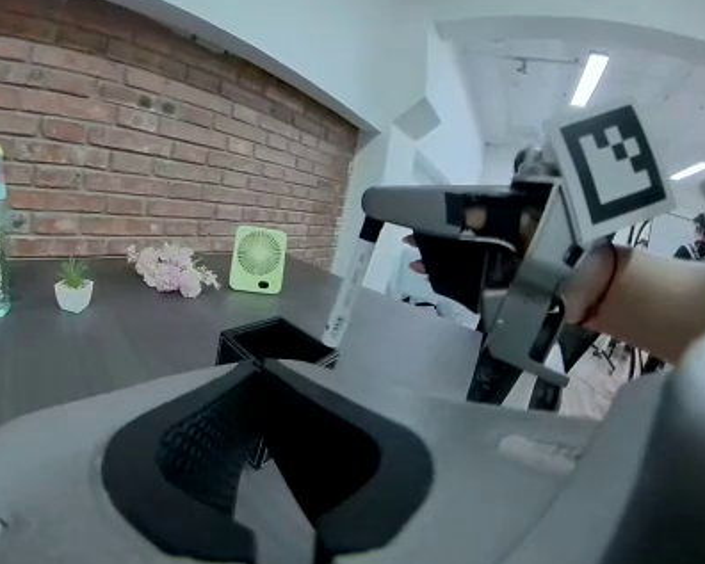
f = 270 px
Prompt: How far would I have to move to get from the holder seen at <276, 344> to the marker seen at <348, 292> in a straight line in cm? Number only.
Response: 13.7

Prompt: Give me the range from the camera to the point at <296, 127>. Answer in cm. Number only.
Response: 97.4

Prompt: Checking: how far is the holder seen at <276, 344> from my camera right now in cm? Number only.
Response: 31.0

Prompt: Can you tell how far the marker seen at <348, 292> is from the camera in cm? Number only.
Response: 22.4

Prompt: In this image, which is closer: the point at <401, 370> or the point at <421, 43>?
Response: point at <401, 370>

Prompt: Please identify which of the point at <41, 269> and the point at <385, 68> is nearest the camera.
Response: point at <41, 269>

